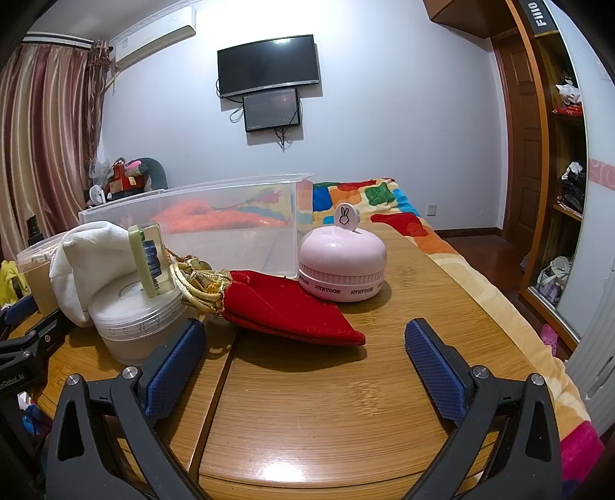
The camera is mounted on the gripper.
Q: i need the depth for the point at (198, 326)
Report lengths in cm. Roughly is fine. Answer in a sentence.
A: I'd say 10 cm.
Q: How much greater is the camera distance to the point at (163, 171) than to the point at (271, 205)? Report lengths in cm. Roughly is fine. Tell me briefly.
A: by 146 cm
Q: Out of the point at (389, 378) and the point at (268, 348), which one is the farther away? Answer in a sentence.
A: The point at (268, 348) is further away.
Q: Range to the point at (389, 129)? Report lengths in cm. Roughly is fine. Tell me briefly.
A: Close to 152 cm.
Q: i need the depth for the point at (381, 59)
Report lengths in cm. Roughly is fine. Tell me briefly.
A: Looks like 127 cm.
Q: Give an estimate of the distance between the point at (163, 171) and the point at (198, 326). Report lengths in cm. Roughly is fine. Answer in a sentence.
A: That's roughly 201 cm.
